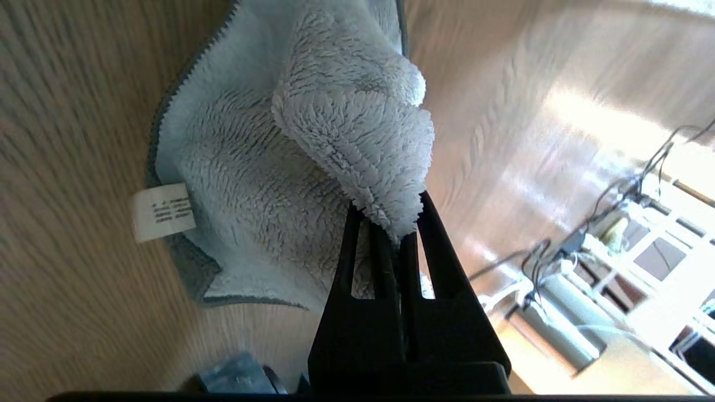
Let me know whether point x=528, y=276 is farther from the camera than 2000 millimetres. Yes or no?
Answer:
No
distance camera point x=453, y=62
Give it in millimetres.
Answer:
295
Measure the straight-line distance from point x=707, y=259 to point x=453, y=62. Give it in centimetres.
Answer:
152.5
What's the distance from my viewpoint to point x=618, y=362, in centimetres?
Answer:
113.9
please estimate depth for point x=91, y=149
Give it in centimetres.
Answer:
17.6
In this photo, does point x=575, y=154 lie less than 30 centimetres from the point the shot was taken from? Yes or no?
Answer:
No
